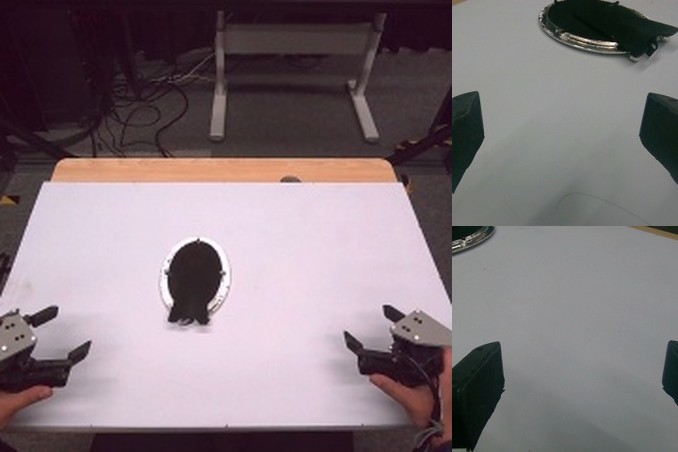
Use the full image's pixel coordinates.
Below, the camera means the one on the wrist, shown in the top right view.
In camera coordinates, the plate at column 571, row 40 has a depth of 0.255 meters.
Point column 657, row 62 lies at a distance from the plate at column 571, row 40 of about 0.103 meters.
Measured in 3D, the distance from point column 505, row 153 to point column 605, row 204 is 0.081 meters.
